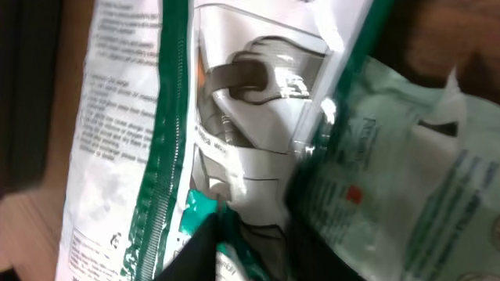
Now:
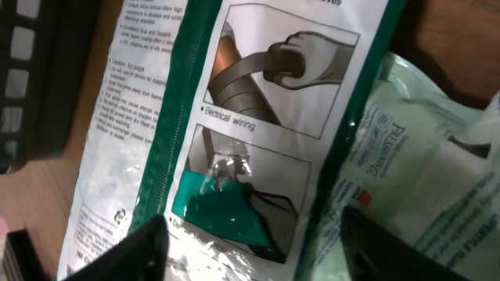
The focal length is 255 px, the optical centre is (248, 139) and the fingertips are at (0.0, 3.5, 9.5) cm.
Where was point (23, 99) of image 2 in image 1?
out of view
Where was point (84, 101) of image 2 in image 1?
[57, 129]
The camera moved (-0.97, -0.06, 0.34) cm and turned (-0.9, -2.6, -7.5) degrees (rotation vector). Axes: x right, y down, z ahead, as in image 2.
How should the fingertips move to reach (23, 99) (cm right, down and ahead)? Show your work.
Same point in image 1: out of view, so can't triangulate
Depth ≈ 23.1 cm
Right of the camera ≈ -20.7 cm
Down from the camera ≈ -3.7 cm
From the fingertips = (right, down, depth) − fingertips = (-20.7, -3.7, 23.1) − (0.0, 3.5, 9.5) = (-20.7, -7.2, 13.6) cm
Is that point where the fingertips would close? no
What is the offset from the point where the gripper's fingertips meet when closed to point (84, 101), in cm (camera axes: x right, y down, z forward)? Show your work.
Same point in image 1: (57, 129)
Lens distortion: small
Without the rotation = (57, 129) rotated by (0.9, 2.6, 7.5) degrees = (77, 102)
Shift in x = 77 − 84 = -7 px, too small to triangulate
Depth ≈ 26.2 cm
Right of the camera ≈ -17.0 cm
Down from the camera ≈ -4.0 cm
From the fingertips = (right, down, depth) − fingertips = (-17.0, -4.0, 26.2) − (0.0, 3.5, 9.5) = (-17.0, -7.5, 16.7) cm
Is that point where the fingertips would close? no
